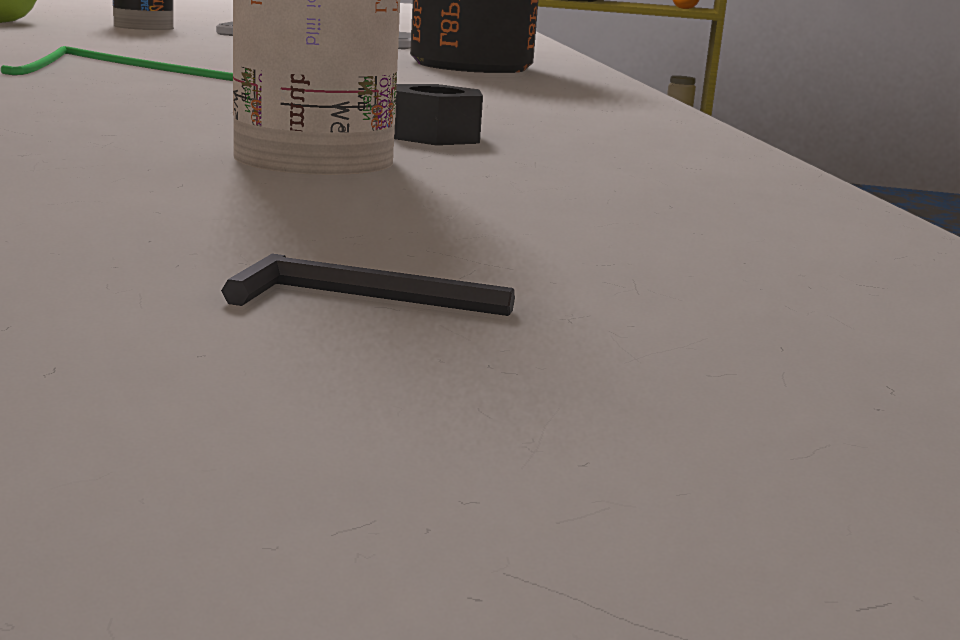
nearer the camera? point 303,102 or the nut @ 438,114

point 303,102

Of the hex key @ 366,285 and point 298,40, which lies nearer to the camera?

the hex key @ 366,285

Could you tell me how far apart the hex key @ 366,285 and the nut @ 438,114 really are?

approx. 0.22 metres

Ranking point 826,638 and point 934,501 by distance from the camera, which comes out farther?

point 934,501

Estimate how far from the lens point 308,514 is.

approx. 0.16 metres

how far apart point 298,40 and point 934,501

approx. 0.27 metres

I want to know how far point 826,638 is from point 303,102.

approx. 0.29 metres

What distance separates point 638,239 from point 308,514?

approx. 0.19 metres

